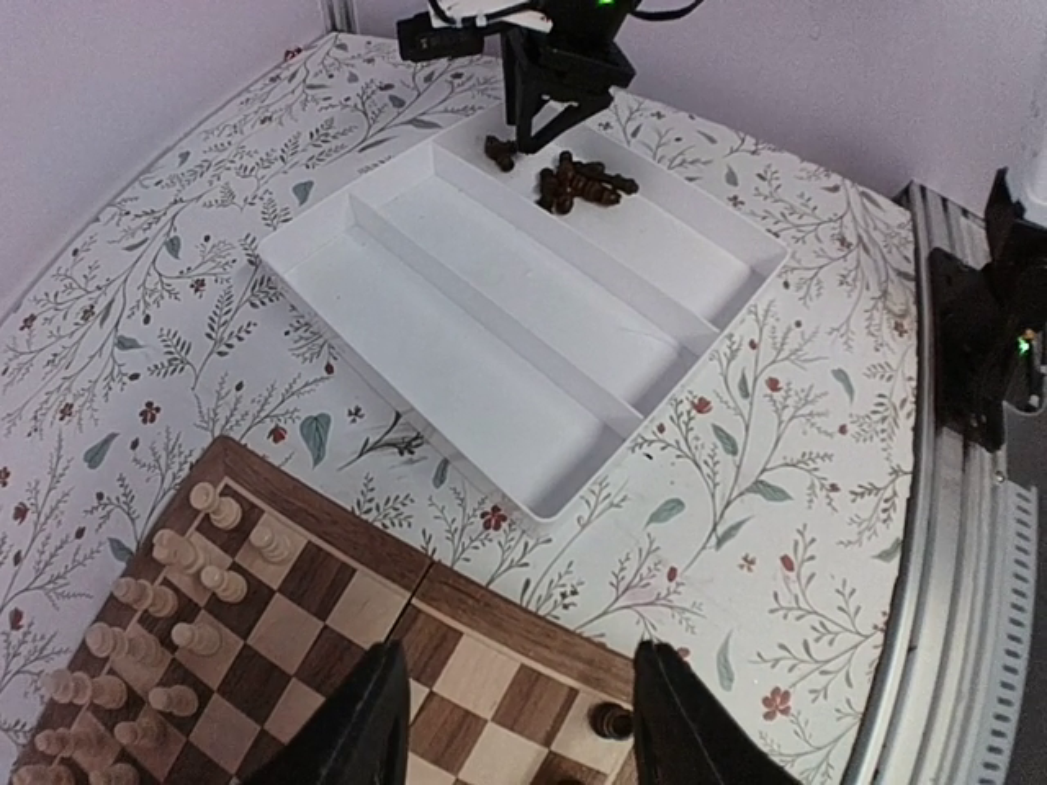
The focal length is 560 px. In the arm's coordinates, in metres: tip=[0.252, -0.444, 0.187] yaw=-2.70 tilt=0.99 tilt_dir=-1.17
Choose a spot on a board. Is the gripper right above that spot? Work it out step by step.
Board: at (507, 686)
Where the gripper would land: (504, 681)
Gap right in the image ≈ 0.002 m
Gap up in the image ≈ -0.002 m
Image right, in the arm's axes = (cos(yaw), sin(yaw)) = (cos(-2.70), sin(-2.70)) = (-0.904, -0.427)
Image up, in the arm's axes = (-sin(yaw), cos(yaw)) = (0.427, -0.904)
Move = gap right * image right + gap up * image up = 0.002 * (-0.904, -0.427) + (-0.002) * (0.427, -0.904) = (-0.003, 0.001) m
Target = tip + move = (0.252, -0.444) + (-0.003, 0.001) = (0.249, -0.443) m
Distance to move = sqrt((-0.003)^2 + 0.001^2) = 0.003 m
Lined up (within 0.02 m)? 0.003 < 0.02, so yes
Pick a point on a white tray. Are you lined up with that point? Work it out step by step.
White tray: at (525, 331)
Where the gripper would land: (504, 681)
Gap right in the image ≈ 0.011 m
Gap up in the image ≈ 0.189 m
Image right, in the arm's axes = (cos(yaw), sin(yaw)) = (cos(-2.70), sin(-2.70)) = (-0.904, -0.427)
Image up, in the arm's axes = (-sin(yaw), cos(yaw)) = (0.427, -0.904)
Move = gap right * image right + gap up * image up = 0.011 * (-0.904, -0.427) + 0.189 * (0.427, -0.904) = (0.071, -0.176) m
Target = tip + move = (0.252, -0.444) + (0.071, -0.176) = (0.323, -0.620) m
Distance to move = sqrt(0.071^2 + (-0.176)^2) = 0.190 m
Lined up (within 0.02 m)? 0.190 >= 0.02, so no
